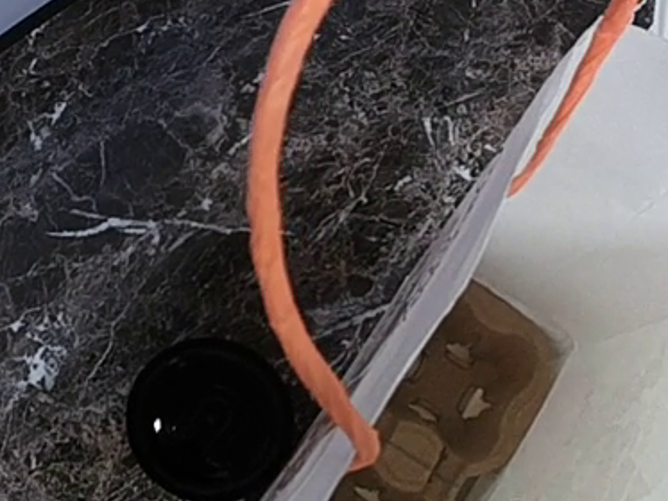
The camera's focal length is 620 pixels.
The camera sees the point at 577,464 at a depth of 25.7 centimeters.
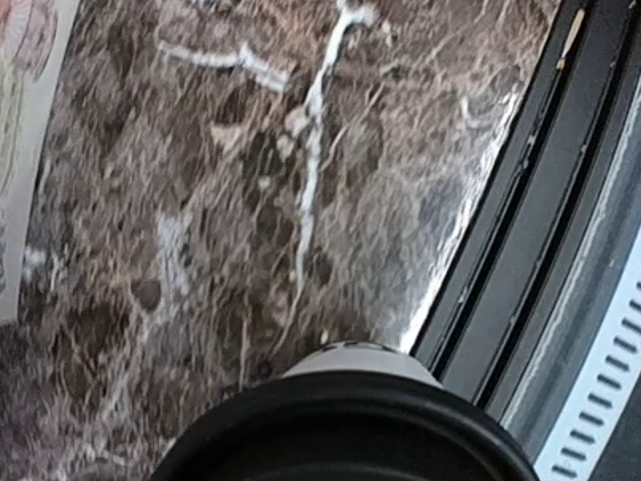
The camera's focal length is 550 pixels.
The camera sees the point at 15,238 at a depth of 24.1 centimeters.
